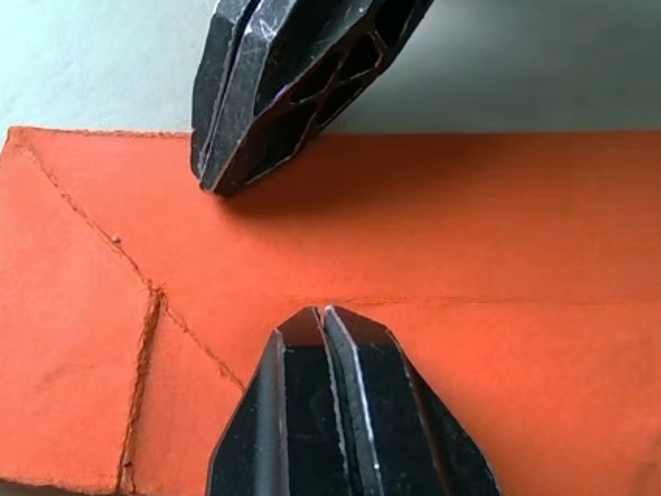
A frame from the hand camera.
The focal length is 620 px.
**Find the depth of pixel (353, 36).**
Approx. 10.1 centimetres

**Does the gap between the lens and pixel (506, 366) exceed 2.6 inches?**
Yes

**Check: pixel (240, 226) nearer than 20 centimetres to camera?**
Yes

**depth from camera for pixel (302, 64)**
Approx. 10.1 centimetres

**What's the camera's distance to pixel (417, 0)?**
Approx. 10.5 centimetres

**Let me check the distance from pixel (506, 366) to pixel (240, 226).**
Approx. 5.1 centimetres

